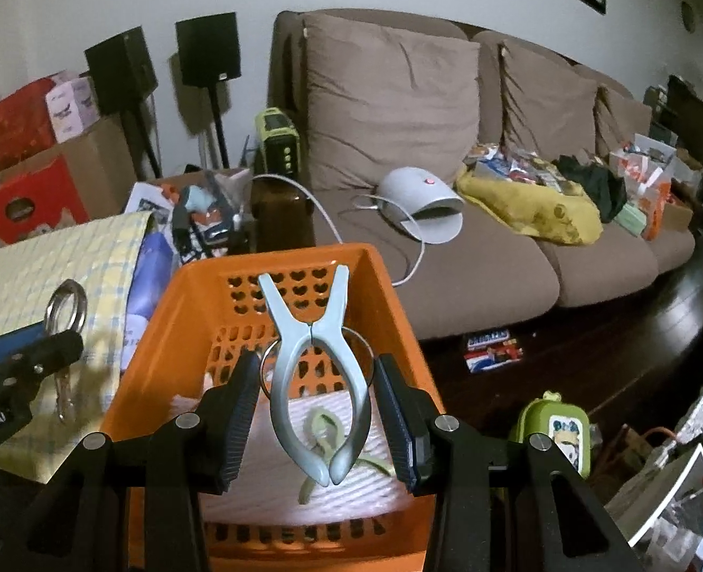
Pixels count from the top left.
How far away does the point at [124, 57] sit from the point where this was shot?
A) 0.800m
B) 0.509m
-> B
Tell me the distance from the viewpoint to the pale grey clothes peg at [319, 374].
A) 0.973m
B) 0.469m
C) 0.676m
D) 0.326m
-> D
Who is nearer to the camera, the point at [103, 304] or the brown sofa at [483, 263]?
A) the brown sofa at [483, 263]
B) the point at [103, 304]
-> B
